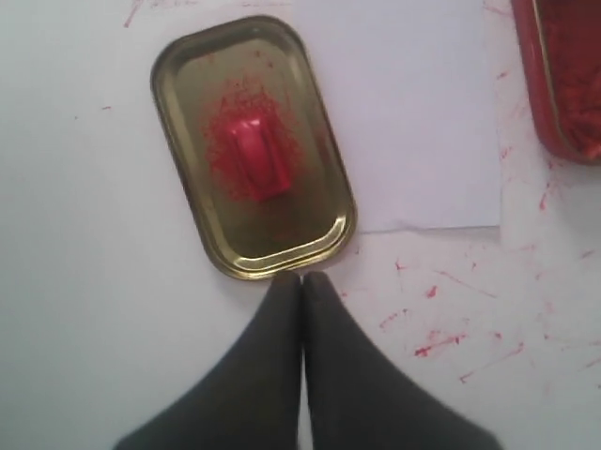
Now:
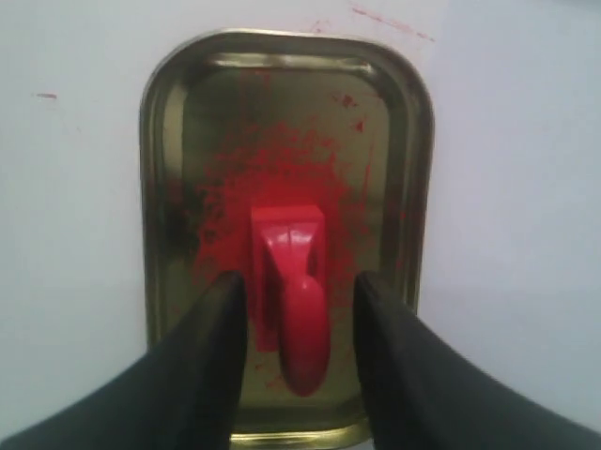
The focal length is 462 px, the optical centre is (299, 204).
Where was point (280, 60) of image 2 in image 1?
[213, 45]
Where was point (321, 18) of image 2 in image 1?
[224, 14]
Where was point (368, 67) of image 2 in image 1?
[258, 29]
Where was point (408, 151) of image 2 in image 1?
[298, 67]
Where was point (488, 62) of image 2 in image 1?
[326, 3]
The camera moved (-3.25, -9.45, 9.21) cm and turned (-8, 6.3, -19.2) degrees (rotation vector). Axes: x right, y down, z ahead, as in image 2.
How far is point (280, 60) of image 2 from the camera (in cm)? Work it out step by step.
In image 1: (213, 45)
Lens distortion: small
With the camera's turn undone = (213, 45) rotated by (8, -6.3, 19.2) degrees = (227, -65)
Disparity in y = -65 - 60 = -125 px
Pixels from centre = -65 - 204 = -269 px
Depth = (focal length * move down - pixels from centre * move ahead) / disparity = (462 * (-9.45) - (-269) * 9.21) / (-125) = (-4365.9 - (-2477.49)) / (-125) = -1888.41 / (-125) = 15.1 cm
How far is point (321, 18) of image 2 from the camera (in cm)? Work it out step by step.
In image 1: (224, 14)
Lens distortion: small
With the camera's turn undone = (224, 14) rotated by (8, -6.3, 19.2) degrees = (249, -94)
Disparity in y = -94 - 18 = -112 px
Pixels from centre = -94 - 204 = -298 px
Depth = (focal length * move down - pixels from centre * move ahead) / disparity = (462 * (-9.45) - (-298) * 9.21) / (-112) = (-4365.9 - (-2744.58)) / (-112) = -1621.32 / (-112) = 14.5 cm
